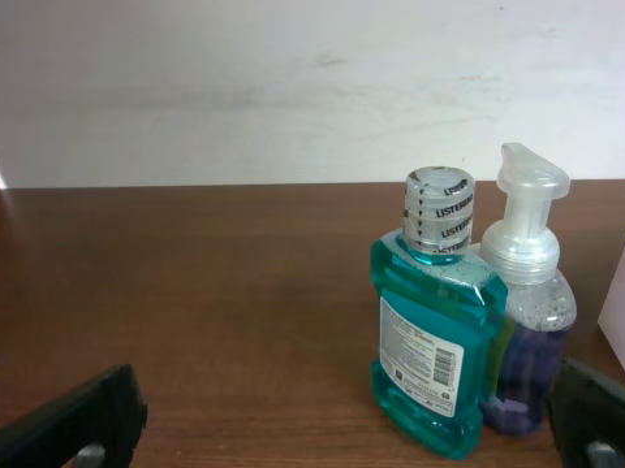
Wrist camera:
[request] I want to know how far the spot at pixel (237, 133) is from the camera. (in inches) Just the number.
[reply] 24.4
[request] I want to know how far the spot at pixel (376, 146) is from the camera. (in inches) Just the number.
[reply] 24.0
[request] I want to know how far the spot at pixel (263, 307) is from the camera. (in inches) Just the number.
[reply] 15.4
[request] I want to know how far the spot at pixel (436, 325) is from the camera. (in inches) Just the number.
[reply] 8.0
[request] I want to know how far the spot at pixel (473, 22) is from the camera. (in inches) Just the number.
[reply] 20.3
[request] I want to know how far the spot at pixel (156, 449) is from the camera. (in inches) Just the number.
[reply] 10.8
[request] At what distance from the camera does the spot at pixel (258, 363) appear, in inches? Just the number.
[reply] 13.0
